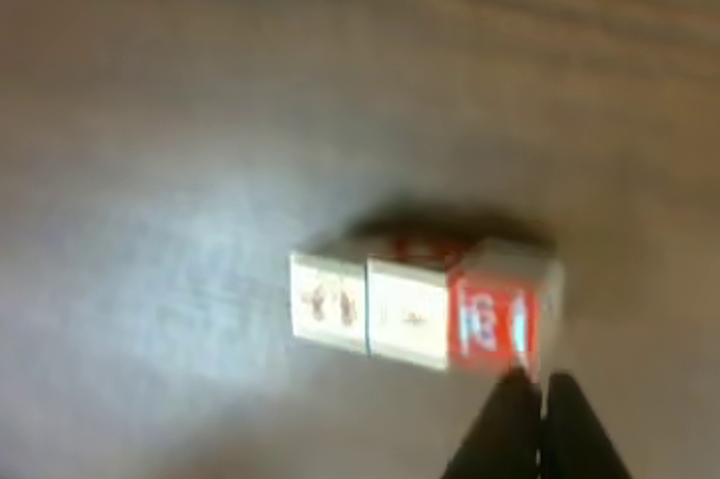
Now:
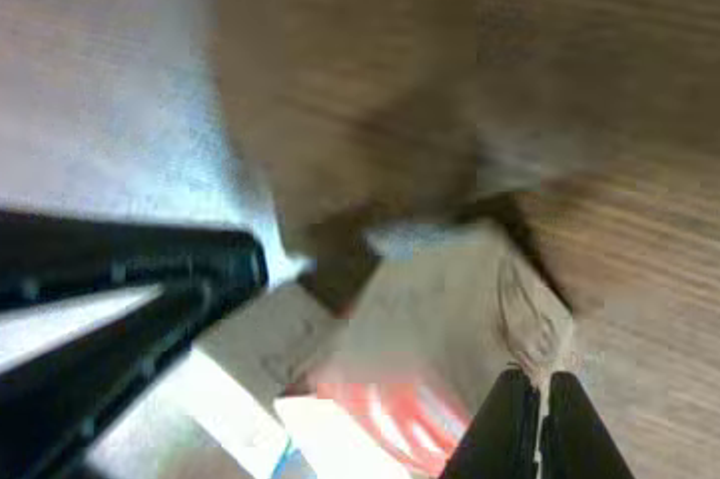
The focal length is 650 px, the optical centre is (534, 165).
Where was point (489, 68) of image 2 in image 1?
[486, 153]
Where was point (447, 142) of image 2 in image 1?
[458, 192]
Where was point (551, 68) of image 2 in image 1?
[519, 153]
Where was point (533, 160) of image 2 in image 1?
[506, 199]
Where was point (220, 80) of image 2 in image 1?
[306, 161]
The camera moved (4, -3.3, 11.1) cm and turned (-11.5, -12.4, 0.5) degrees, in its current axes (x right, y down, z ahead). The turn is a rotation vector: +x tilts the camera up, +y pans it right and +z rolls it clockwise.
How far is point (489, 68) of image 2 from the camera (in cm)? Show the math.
Match in image 1: (486, 153)
Lens distortion: small
With the camera's turn undone = (486, 153) rotated by (11.5, 12.4, -0.5) degrees = (628, 19)
Shift in x = 628 − 489 = 139 px
Pixels from centre = 628 − 534 = 94 px
Depth = (focal length × move right − pixels from centre × move ahead) ÷ shift = (650 × 4 − 94 × 11.1) ÷ 139 = (2600 − 1043.4) ÷ 139 = 1556.6 ÷ 139 = 11.2 cm
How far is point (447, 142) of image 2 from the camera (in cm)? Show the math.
Match in image 1: (458, 192)
Lens distortion: small
With the camera's turn undone = (458, 192) rotated by (11.5, 12.4, -0.5) degrees = (599, 60)
Shift in x = 599 − 447 = 152 px
Pixels from centre = 599 − 534 = 65 px
Depth = (focal length × move right − pixels from centre × move ahead) ÷ shift = (650 × 4 − 65 × 11.1) ÷ 152 = (2600 − 721.5) ÷ 152 = 1878.5 ÷ 152 = 12.4 cm
